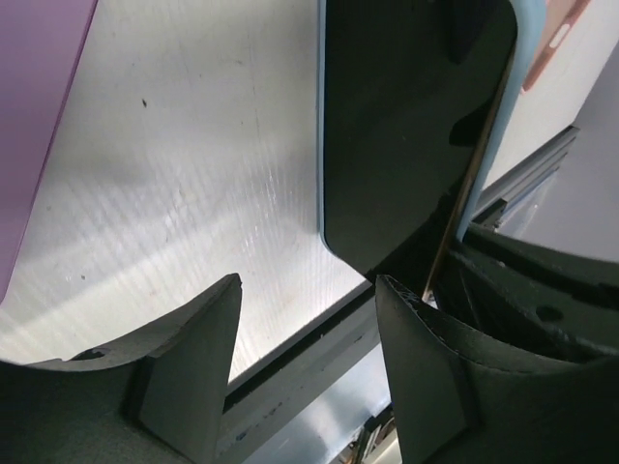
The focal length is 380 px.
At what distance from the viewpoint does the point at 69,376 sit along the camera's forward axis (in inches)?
1.73

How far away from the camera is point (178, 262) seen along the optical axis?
18.0 cm

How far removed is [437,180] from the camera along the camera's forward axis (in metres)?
0.17

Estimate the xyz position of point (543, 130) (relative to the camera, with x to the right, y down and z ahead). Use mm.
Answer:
(289, -140, 463)

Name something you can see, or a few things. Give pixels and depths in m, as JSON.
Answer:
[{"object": "dark phone", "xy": [406, 126], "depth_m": 0.159}]

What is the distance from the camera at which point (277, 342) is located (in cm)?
30.3

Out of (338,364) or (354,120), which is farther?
(338,364)

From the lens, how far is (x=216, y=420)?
0.11 m

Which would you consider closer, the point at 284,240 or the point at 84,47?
the point at 84,47

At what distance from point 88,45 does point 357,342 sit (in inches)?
15.16

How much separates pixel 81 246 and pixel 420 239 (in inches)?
6.00

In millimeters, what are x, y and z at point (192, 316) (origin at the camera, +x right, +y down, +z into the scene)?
(-31, 19, 98)

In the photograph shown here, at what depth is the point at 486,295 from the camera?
185mm

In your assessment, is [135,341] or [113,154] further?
[113,154]

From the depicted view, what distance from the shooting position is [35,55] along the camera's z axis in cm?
9.2

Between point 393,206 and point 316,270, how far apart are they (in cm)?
10.3

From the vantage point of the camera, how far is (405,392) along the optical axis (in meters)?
0.10

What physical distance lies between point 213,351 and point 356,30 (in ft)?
0.43
